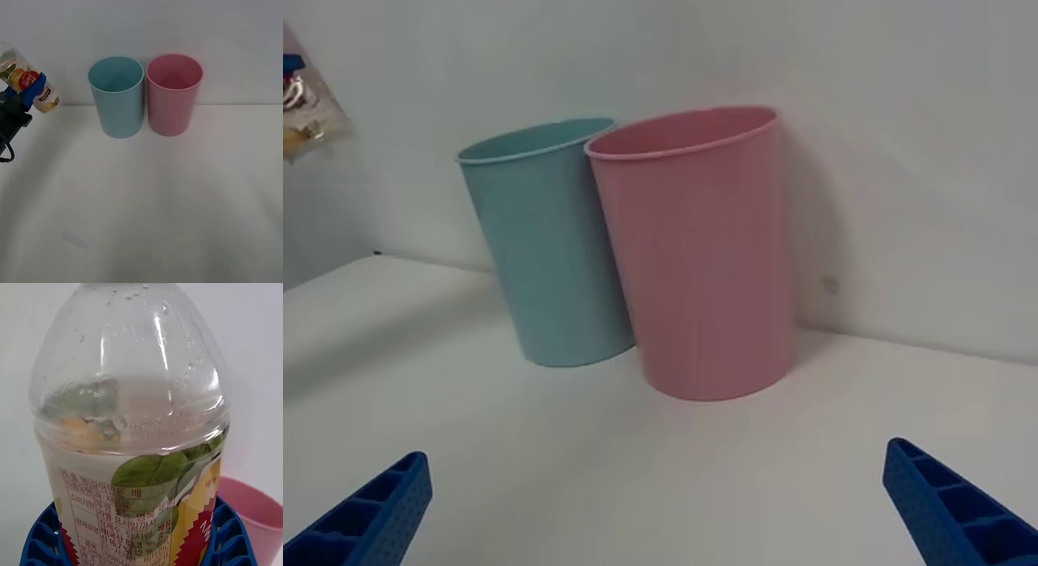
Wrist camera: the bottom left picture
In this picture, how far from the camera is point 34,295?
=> approx. 33.0 centimeters
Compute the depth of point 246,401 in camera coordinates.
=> approx. 46.6 centimeters
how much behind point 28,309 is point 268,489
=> approx. 28.2 centimeters
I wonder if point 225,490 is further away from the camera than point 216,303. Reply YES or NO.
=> YES
